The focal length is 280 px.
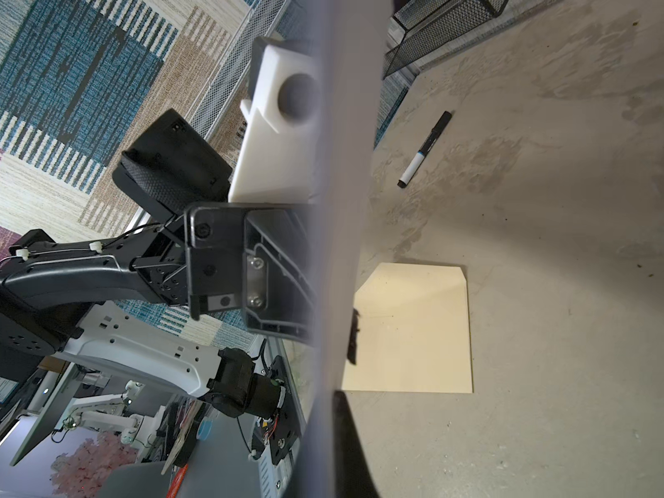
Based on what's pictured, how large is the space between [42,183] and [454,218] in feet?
2.737

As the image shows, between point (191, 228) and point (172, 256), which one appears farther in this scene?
point (172, 256)

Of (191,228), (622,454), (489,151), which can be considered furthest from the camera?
(489,151)

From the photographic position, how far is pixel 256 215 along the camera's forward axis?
0.150 meters

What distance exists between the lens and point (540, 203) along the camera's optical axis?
0.296 metres

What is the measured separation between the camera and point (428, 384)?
307 mm

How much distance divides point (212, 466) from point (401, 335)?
1.931ft

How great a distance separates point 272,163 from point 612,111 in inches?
13.60

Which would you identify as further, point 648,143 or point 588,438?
point 648,143

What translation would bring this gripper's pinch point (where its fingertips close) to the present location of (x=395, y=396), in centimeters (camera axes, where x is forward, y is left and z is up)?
(23.9, -7.6, -11.3)

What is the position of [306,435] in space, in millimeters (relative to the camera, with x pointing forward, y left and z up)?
(73, 7, -45)

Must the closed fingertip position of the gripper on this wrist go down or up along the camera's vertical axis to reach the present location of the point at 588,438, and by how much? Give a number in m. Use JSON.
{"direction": "down", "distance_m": 0.071}

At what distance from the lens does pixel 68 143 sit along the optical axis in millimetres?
597

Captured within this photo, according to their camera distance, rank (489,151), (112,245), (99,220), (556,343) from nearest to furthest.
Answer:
(556,343) → (112,245) → (489,151) → (99,220)

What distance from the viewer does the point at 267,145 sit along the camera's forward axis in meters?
0.151

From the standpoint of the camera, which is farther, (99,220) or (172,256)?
(99,220)

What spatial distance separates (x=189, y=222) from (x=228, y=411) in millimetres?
438

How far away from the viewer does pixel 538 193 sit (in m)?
0.305

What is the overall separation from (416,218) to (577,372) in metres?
0.284

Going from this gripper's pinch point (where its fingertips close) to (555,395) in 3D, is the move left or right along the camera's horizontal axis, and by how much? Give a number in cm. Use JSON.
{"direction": "right", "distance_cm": 17.2}

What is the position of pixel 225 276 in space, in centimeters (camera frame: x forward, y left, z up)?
(16.6, 6.3, -1.5)

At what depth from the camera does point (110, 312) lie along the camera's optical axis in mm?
390

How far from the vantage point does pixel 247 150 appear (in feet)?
0.498

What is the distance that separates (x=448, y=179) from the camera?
1.433ft

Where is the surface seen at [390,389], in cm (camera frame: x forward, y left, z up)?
(34.5, -7.2, -16.1)

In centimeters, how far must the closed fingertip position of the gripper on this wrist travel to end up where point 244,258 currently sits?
9.3

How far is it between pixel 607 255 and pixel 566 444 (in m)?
0.141
